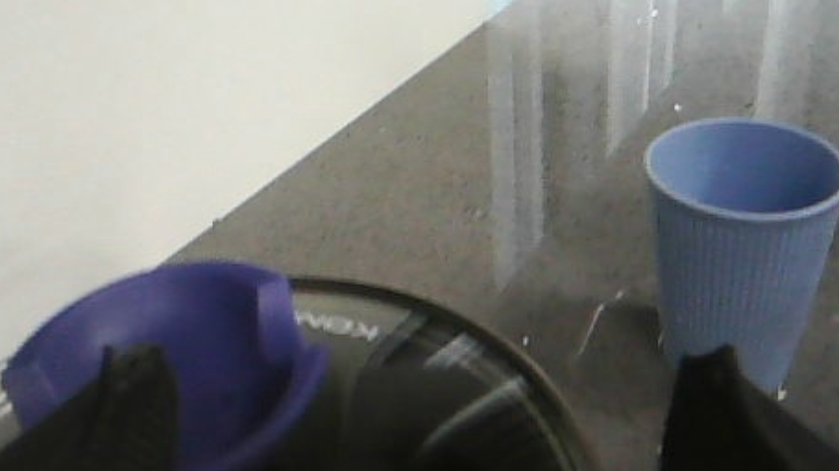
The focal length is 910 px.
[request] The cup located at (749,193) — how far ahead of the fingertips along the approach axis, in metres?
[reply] 0.289 m along the approach axis.
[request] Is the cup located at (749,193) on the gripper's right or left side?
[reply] Easy: right.
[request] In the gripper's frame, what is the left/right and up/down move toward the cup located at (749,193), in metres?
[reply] You'd move 0.154 m right and 0.092 m down.
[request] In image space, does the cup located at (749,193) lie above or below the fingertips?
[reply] The cup located at (749,193) appears above the fingertips in the image.
